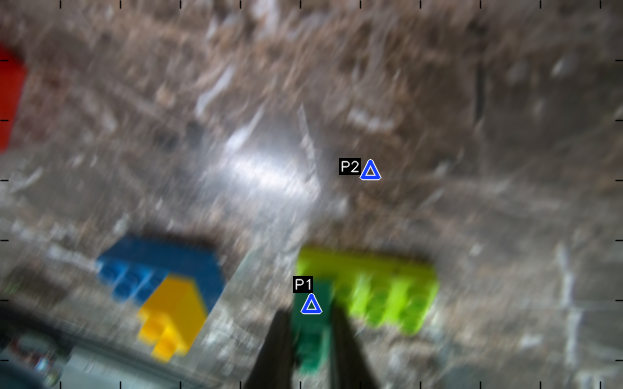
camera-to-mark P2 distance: 8 cm
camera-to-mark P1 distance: 9 cm
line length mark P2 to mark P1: 6 cm
